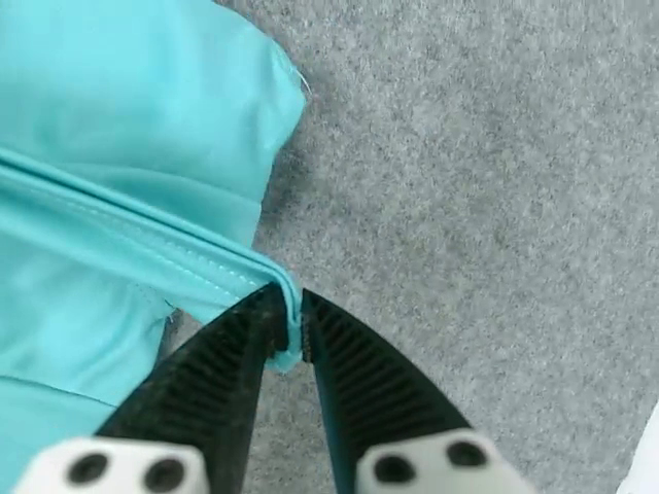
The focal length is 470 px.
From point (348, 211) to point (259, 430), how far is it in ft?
0.39

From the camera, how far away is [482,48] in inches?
9.71

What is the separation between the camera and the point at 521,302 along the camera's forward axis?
28.4 centimetres

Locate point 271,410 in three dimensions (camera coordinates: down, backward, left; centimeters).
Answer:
(8.6, -23.8, 2.6)

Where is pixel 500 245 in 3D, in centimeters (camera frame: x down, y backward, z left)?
(0.3, -27.2, -10.3)

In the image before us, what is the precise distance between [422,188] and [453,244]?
38 millimetres

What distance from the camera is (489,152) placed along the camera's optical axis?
0.849 feet

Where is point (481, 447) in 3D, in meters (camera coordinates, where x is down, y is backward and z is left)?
(0.034, -0.078, -0.026)

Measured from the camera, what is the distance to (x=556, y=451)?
315 mm

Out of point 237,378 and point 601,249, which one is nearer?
point 237,378

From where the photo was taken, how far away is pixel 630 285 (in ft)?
1.03

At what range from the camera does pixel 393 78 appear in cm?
23.2

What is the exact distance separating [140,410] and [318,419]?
17.7 centimetres

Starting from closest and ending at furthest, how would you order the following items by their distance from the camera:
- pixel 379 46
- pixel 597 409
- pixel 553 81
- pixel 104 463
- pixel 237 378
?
pixel 104 463
pixel 237 378
pixel 379 46
pixel 553 81
pixel 597 409

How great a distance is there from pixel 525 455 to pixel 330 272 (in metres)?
0.19

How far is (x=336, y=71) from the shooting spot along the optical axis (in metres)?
0.22

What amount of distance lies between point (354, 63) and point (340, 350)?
161 mm

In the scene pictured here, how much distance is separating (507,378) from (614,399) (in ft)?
0.33

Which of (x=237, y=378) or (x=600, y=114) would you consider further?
(x=600, y=114)

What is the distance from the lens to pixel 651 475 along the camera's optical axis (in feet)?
1.16

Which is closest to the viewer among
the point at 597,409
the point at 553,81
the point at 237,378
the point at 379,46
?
the point at 237,378

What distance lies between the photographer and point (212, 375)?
0.319ft

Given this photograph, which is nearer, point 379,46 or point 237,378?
point 237,378
